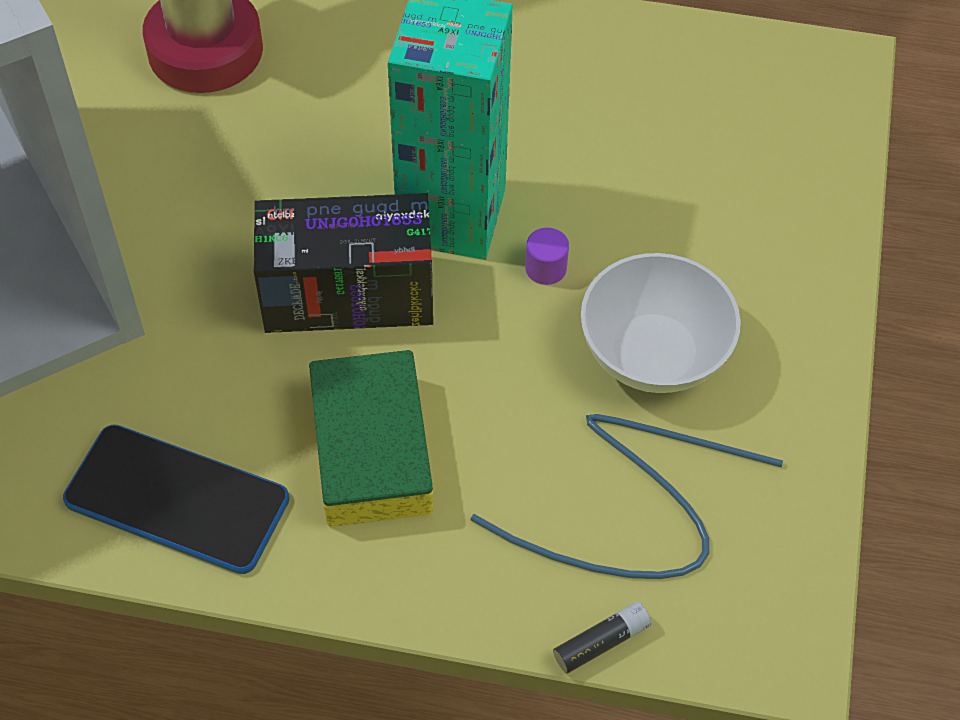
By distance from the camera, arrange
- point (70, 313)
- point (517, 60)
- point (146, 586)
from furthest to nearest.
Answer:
point (517, 60), point (70, 313), point (146, 586)

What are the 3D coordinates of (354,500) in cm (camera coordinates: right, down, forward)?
(-8.3, 9.3, 106.5)

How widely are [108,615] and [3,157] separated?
0.645 m

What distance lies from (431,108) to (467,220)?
11.9 centimetres

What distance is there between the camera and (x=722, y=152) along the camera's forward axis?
1.276m

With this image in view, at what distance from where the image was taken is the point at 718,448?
1.125m

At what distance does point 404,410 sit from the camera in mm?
1101

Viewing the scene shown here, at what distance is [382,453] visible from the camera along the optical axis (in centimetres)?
108.2

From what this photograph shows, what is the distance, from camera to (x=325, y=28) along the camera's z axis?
134.3cm

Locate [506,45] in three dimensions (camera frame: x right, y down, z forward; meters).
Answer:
(0.018, -0.214, 1.093)

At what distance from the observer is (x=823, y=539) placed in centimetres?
109.3

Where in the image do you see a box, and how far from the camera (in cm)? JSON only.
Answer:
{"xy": [343, 262], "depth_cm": 111.7}

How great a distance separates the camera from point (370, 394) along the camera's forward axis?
110.7 centimetres

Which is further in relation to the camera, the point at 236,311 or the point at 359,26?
the point at 359,26

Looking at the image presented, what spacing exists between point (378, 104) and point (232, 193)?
144mm

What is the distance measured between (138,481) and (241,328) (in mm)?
145

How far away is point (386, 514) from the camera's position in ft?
3.570

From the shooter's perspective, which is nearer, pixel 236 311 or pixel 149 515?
pixel 149 515
